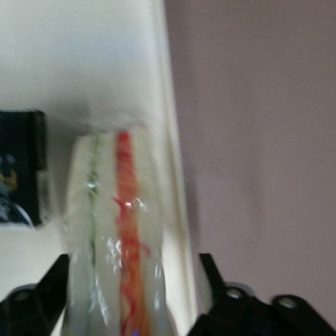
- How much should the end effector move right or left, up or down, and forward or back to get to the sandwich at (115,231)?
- 1 cm to the left, then 3 cm up, then 2 cm back
